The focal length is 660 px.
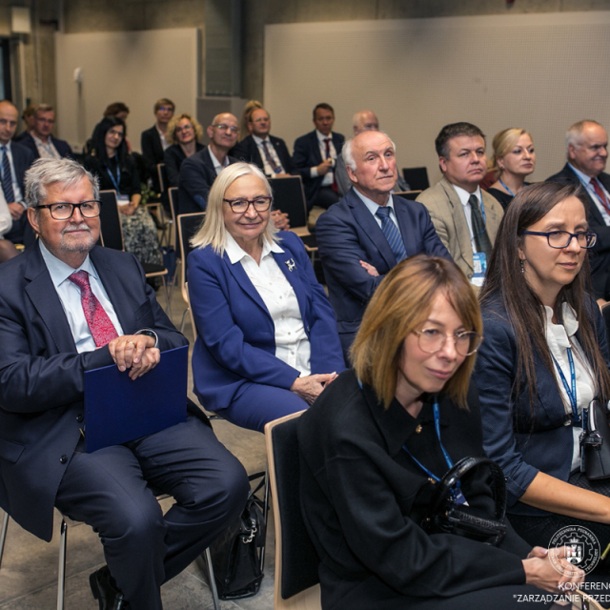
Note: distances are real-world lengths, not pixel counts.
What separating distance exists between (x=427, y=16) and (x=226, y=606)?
22.9 ft

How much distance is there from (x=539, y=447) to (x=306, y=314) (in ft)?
3.66

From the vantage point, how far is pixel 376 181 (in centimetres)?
323

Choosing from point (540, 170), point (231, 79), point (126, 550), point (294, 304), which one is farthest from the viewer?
point (231, 79)

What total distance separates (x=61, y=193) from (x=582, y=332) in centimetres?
174

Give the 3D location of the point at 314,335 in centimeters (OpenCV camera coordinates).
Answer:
(4, 13, 270)

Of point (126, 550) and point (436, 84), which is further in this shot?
point (436, 84)

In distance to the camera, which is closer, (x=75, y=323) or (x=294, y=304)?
(x=75, y=323)

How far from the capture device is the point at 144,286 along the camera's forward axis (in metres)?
2.33

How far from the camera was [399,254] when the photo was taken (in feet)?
10.7

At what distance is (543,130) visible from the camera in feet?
22.0

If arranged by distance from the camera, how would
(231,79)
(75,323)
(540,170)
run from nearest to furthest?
(75,323) → (540,170) → (231,79)

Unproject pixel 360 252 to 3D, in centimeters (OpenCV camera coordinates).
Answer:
(27, -26, 319)

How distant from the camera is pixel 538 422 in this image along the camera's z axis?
1.88 meters

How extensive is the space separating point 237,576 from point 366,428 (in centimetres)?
111

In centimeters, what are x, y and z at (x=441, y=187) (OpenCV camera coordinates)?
(77, -66, 369)

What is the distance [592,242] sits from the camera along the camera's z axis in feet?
6.70

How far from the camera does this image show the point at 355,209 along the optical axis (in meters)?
3.26

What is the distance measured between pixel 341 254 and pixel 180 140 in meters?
3.90

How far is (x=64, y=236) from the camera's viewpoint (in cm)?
213

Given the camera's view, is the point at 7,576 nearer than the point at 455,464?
No

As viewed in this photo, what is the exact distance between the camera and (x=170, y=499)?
9.11 ft

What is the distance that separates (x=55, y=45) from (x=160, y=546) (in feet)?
43.5
